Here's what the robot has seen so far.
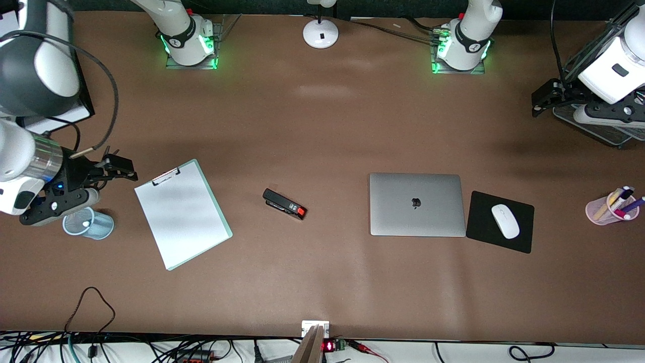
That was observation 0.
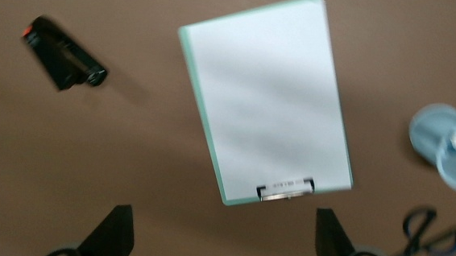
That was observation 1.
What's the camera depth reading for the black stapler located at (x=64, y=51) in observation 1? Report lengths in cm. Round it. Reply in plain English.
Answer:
48 centimeters, roughly.
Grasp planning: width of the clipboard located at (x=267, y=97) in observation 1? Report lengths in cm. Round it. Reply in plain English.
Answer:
22 centimeters
